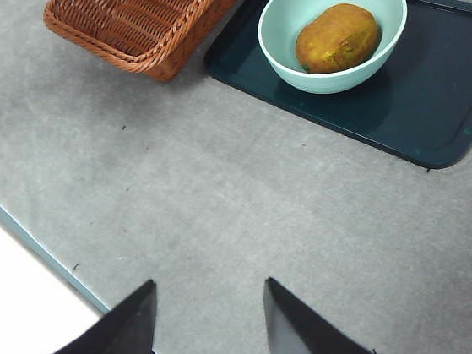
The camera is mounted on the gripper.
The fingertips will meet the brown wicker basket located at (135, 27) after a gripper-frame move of 0.088 m to the left, 0.099 m up and 0.402 m forward.
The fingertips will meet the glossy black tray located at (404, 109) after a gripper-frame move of 0.170 m to the right, 0.025 m up and 0.234 m forward.
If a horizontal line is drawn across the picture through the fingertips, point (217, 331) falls below it.
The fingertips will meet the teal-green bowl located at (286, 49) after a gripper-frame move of 0.075 m to the right, 0.074 m up and 0.292 m forward.
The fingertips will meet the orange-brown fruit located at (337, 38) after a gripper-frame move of 0.109 m to the right, 0.082 m up and 0.248 m forward.
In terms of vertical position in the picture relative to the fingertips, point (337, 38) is further up.
